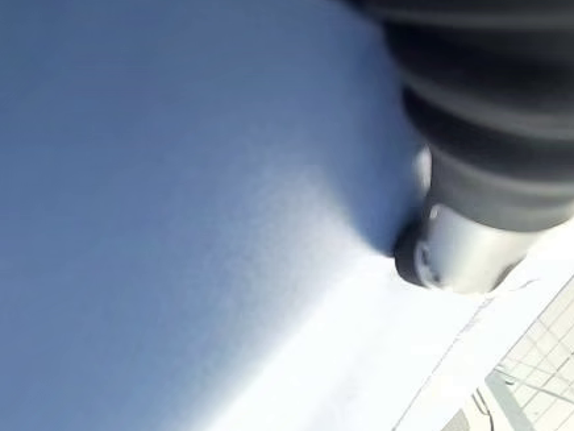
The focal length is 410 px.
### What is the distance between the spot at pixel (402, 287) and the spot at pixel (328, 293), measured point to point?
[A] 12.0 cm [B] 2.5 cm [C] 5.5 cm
[B] 2.5 cm

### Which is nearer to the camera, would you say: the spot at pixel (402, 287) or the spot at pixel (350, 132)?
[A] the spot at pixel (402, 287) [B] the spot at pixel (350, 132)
[B] the spot at pixel (350, 132)

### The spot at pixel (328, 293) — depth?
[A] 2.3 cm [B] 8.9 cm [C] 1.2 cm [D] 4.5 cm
[B] 8.9 cm

